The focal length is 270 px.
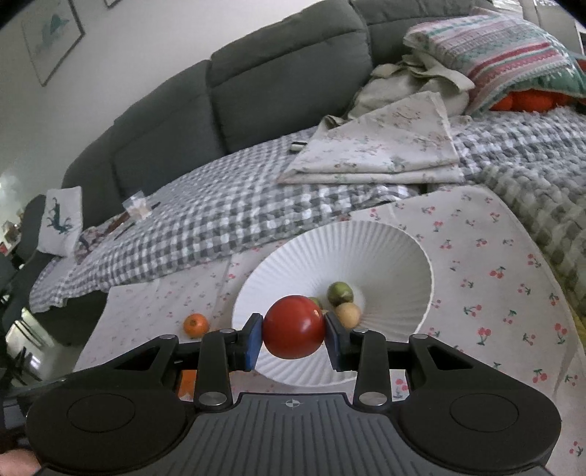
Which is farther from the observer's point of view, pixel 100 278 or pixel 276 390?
pixel 100 278

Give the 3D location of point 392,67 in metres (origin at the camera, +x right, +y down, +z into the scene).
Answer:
(0.266, -0.502, 0.580)

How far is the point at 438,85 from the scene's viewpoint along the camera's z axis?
1.322 feet

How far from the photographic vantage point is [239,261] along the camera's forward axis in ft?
1.47

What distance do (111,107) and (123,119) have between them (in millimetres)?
246

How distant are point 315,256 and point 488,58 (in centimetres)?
51.5

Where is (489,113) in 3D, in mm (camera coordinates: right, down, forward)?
(408, -291, 404)

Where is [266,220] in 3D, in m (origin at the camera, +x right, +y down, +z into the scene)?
(-0.046, -0.054, 0.454)

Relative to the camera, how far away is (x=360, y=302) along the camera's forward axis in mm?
291

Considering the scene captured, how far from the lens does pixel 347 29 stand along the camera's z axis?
0.65 metres

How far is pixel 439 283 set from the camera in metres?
0.26

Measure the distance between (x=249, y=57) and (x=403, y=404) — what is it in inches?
40.87

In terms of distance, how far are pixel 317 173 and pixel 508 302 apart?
350mm

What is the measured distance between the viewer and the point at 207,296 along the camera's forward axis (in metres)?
0.42

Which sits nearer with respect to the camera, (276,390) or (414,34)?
(276,390)

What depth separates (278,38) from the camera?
71.9 cm

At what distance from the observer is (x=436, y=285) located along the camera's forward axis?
0.26 meters

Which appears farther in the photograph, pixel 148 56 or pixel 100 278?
pixel 148 56

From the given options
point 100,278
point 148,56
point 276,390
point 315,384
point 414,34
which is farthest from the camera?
point 148,56

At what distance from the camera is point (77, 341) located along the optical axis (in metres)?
0.85

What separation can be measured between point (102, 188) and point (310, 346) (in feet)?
4.65

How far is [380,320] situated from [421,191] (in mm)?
240

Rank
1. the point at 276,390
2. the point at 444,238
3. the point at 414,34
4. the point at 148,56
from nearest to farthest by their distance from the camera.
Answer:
the point at 276,390
the point at 444,238
the point at 414,34
the point at 148,56
